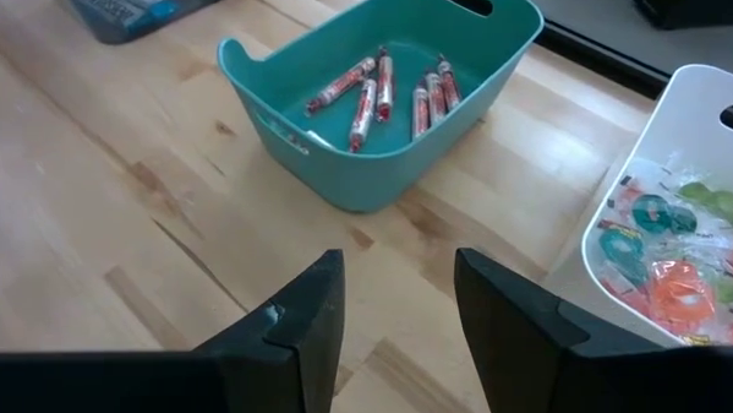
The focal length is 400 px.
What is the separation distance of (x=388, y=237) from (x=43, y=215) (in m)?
0.23

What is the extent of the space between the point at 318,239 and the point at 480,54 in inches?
7.99

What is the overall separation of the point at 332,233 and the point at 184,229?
98 mm

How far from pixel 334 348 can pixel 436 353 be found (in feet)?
0.52

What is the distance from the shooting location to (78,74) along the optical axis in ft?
1.13

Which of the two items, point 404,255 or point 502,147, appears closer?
point 404,255

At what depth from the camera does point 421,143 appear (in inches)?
8.48

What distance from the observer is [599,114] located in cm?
33.5

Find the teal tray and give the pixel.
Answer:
[289, 113]

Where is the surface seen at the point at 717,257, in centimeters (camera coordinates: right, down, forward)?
(21.4, 3.1, 23.8)

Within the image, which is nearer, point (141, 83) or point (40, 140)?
point (40, 140)

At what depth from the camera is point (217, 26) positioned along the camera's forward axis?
0.39m

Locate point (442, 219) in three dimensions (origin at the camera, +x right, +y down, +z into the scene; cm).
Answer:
(5.2, 0.9, 27.5)

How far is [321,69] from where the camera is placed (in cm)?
32.5

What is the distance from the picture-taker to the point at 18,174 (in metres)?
0.29

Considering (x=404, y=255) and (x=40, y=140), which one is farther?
(x=40, y=140)

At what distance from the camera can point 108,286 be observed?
9.60 inches

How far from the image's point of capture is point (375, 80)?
1.114 ft
